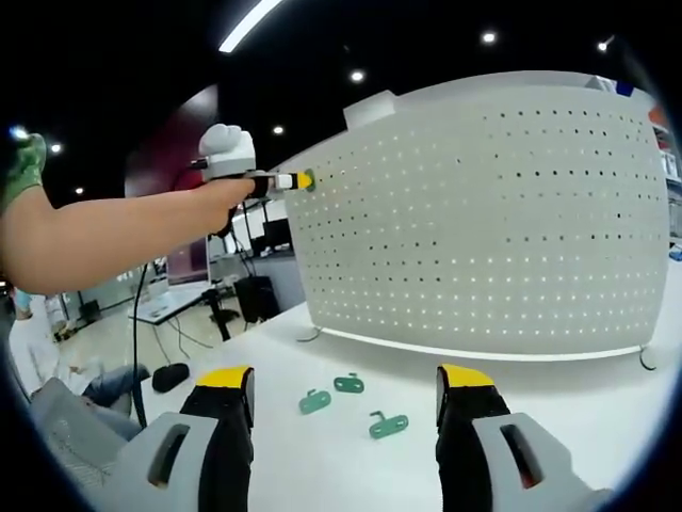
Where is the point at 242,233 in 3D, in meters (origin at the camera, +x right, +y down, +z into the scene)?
(-2.449, -0.732, 4.954)

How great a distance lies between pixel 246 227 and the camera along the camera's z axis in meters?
4.821

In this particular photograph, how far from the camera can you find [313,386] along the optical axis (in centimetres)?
30.4

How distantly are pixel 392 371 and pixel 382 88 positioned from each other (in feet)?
10.875

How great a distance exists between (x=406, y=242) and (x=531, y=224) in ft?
0.583

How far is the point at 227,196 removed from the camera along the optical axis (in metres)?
0.243

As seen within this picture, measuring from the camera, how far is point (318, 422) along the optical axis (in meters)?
0.228

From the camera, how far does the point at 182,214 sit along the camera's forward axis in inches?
8.20

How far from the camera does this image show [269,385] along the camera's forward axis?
0.316 metres

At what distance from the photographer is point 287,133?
3432 millimetres

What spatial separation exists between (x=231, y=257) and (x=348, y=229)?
4787 mm

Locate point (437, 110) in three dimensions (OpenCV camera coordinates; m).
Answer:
(0.120, -0.200, 0.225)

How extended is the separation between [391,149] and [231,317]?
10.919 feet

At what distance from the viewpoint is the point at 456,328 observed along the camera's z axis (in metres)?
0.294

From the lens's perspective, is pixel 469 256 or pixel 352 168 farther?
pixel 352 168

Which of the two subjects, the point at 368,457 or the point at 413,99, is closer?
the point at 368,457

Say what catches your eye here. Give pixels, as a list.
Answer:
- white table (554, 395)
- seated person (64, 373)

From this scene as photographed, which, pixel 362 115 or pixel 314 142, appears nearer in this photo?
pixel 362 115
